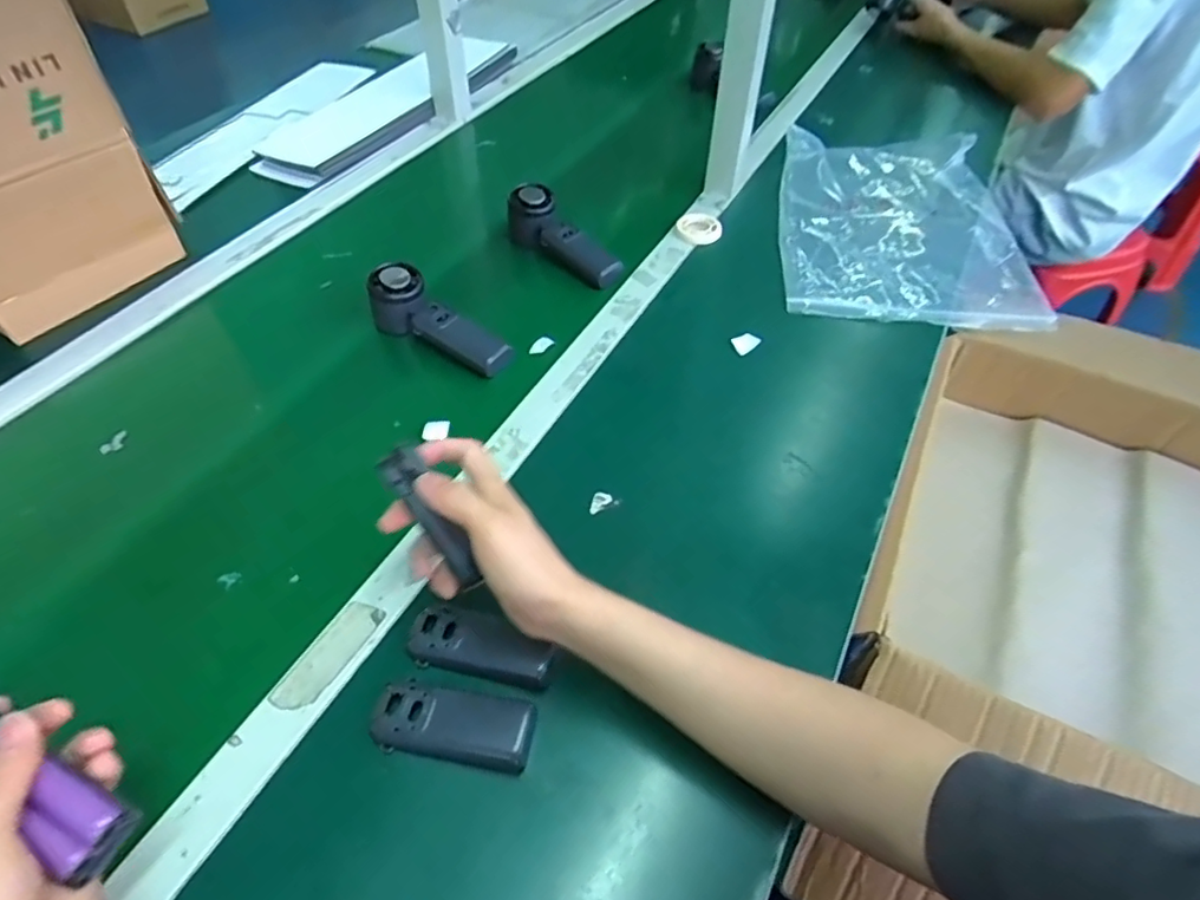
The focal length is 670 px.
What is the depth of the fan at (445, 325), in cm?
67.9
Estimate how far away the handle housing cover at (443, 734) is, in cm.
44.6
